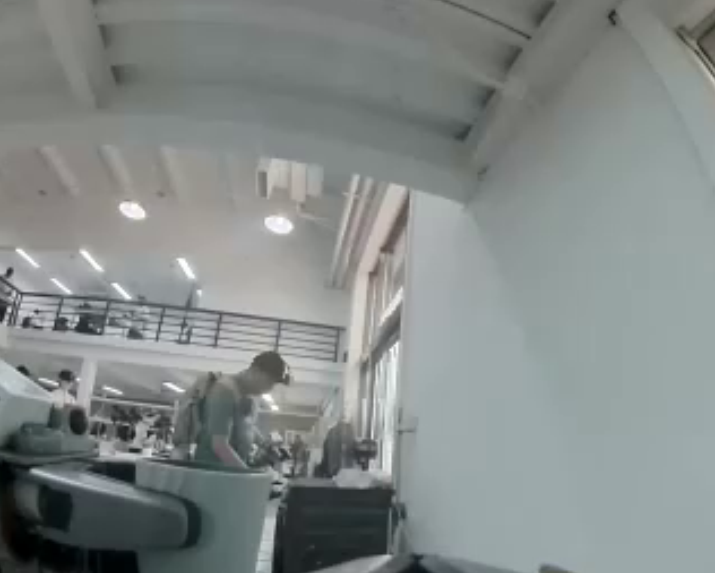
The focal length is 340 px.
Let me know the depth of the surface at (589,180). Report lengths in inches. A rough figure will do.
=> 38 inches
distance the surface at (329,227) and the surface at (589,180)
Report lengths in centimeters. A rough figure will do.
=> 554 centimeters
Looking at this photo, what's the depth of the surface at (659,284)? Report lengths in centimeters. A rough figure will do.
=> 63 centimeters
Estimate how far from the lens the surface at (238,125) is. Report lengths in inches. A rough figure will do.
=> 66 inches
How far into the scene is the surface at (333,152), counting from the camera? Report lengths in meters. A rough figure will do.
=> 1.75 meters
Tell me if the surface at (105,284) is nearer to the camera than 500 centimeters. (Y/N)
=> N
